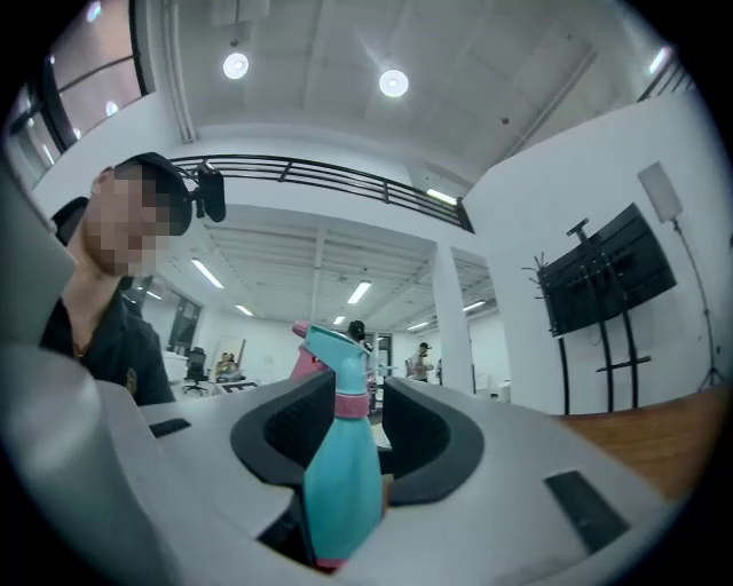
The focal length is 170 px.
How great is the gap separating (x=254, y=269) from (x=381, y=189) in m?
2.77

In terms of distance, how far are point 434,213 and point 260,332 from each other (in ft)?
20.44

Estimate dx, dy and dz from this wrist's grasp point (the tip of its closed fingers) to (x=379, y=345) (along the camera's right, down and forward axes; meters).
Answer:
(0.586, 1.806, 5.481)

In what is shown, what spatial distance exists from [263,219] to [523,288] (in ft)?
10.59

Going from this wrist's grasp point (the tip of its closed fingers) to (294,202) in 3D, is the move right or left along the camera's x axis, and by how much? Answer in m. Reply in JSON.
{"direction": "left", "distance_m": 0.760}

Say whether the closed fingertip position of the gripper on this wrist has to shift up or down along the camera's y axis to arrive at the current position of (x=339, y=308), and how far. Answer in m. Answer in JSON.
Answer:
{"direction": "down", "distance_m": 0.485}

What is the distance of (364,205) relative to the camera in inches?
79.96

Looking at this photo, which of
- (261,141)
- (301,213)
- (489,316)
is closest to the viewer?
(301,213)

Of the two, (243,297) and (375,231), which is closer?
(375,231)

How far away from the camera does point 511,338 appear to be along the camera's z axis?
1.73m

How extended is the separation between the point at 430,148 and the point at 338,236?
3062 millimetres

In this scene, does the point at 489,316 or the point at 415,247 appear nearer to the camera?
the point at 415,247

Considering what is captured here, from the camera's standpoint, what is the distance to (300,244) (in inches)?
95.66

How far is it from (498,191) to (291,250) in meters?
3.24

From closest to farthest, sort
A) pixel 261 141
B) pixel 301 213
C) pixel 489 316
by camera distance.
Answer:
pixel 301 213, pixel 261 141, pixel 489 316

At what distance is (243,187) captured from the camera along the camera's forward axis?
1.69m

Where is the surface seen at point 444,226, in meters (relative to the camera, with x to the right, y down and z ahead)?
(1.207, -0.926, 2.304)

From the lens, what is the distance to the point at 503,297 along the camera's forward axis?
1920mm

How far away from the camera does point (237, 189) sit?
1667 mm

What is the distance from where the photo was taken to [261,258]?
2747 mm

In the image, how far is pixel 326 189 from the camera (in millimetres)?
1976

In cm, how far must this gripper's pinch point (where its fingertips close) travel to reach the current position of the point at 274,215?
217.6

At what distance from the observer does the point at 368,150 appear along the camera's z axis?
3.06 metres

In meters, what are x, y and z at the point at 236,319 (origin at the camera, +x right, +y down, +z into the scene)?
(-4.522, 1.102, 5.389)

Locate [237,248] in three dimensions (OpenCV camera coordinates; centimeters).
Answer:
(-208.3, -67.8, 249.6)

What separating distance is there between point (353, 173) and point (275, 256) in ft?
6.04

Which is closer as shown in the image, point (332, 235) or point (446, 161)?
point (332, 235)
